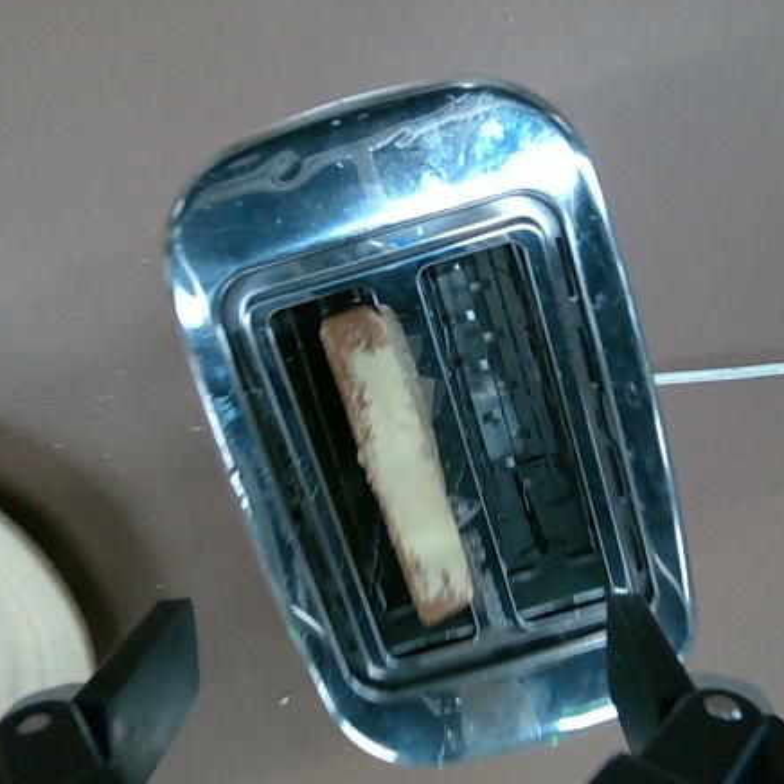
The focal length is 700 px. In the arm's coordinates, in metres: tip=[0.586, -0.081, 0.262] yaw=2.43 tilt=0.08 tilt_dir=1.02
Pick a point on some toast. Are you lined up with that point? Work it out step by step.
Toast: pixel (421, 506)
Going straight down, the gripper lands at: (409, 514)
Gap right in the picture ≈ 0.004 m
Gap up in the picture ≈ 0.002 m
Picture right, in the arm's axes = (cos(yaw), sin(yaw)) = (cos(2.43), sin(2.43)) = (-0.757, 0.653)
Picture up, in the arm's axes = (-sin(yaw), cos(yaw)) = (-0.653, -0.757)
Move = gap right * picture right + gap up * picture up = 0.004 * (-0.757, 0.653) + 0.002 * (-0.653, -0.757) = (-0.004, 0.001) m
Target = tip + move = (0.586, -0.081) + (-0.004, 0.001) = (0.582, -0.080) m
Length of the move = sqrt((-0.004)^2 + 0.001^2) = 0.004 m
Lined up (within 0.02 m)? 0.004 < 0.02, so yes
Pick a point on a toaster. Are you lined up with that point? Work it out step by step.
Toaster: pixel (409, 173)
Going straight down, the gripper lands at: (409, 514)
Gap right in the picture ≈ 0.001 m
Gap up in the picture ≈ 0.105 m
Picture right, in the arm's axes = (cos(yaw), sin(yaw)) = (cos(2.43), sin(2.43)) = (-0.757, 0.653)
Picture up, in the arm's axes = (-sin(yaw), cos(yaw)) = (-0.653, -0.757)
Move = gap right * picture right + gap up * picture up = 0.001 * (-0.757, 0.653) + 0.105 * (-0.653, -0.757) = (-0.069, -0.079) m
Target = tip + move = (0.586, -0.081) + (-0.069, -0.079) = (0.517, -0.160) m
Length of the move = sqrt((-0.069)^2 + (-0.079)^2) = 0.105 m
Lined up (within 0.02 m)? 0.105 >= 0.02, so no
